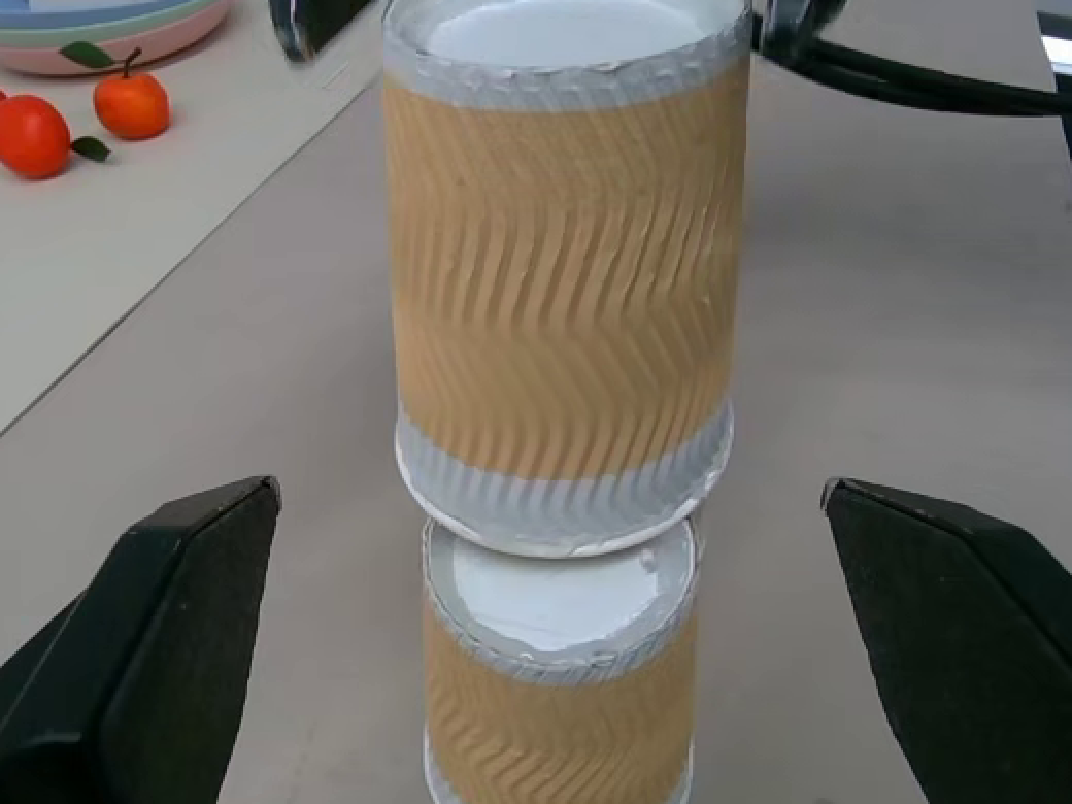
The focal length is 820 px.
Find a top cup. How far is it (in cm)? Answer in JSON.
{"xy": [567, 91], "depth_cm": 9.4}
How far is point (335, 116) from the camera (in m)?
0.47
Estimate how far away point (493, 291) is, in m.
0.11
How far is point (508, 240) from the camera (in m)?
0.10
